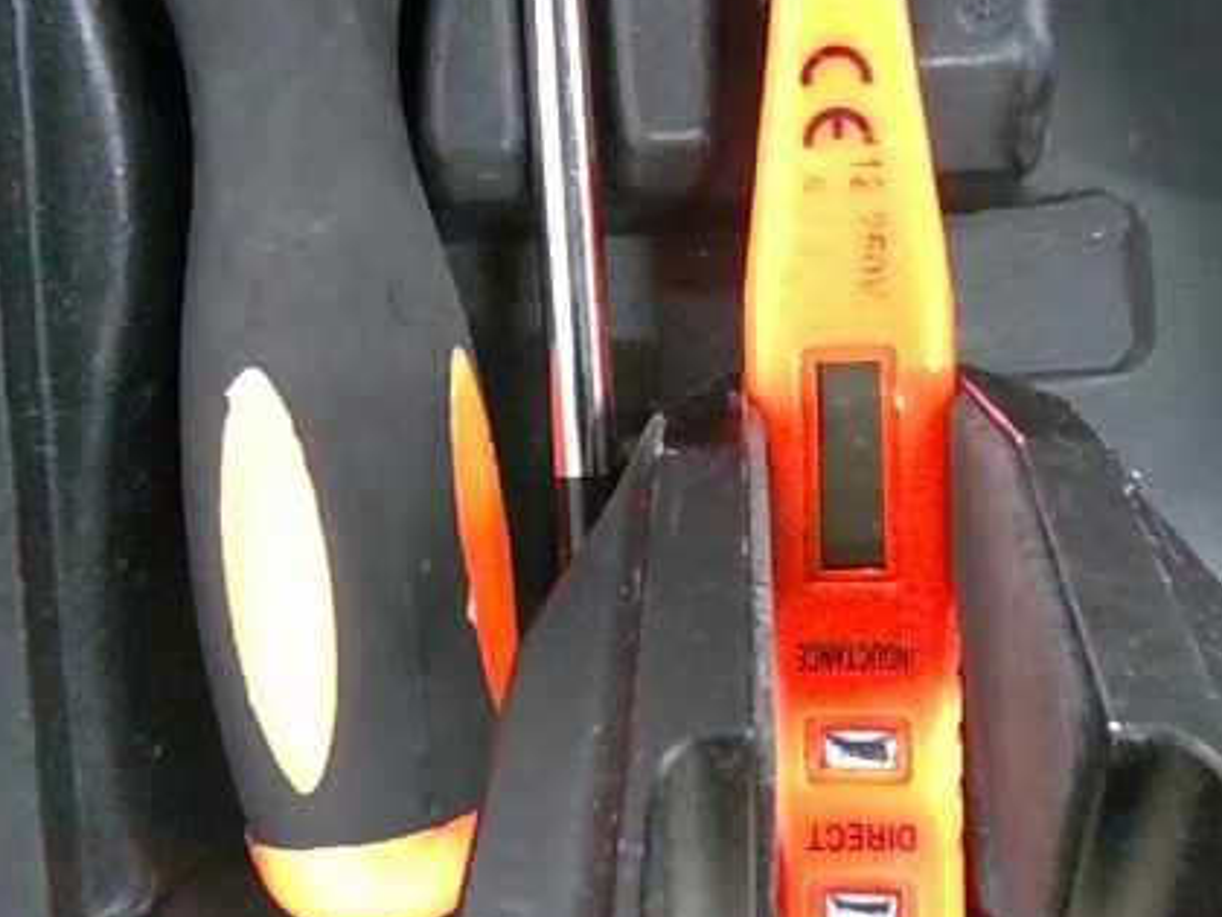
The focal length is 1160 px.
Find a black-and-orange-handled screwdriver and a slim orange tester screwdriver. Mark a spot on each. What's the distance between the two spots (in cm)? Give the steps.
Black-and-orange-handled screwdriver: at (318, 493), depth ~ 8.6 cm
Slim orange tester screwdriver: at (833, 176), depth ~ 9.0 cm
Offset across the image ~ 4.6 cm
Depth offset = 9.0 - 8.6 = 0.4 cm
Total distance = sqrt(offset across the image**2 + depth offset**2) = sqrt(4.6**2 + 0.4**2) = 4.6 cm
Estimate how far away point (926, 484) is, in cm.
8.9
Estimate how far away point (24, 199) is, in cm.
8.4
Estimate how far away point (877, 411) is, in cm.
8.9
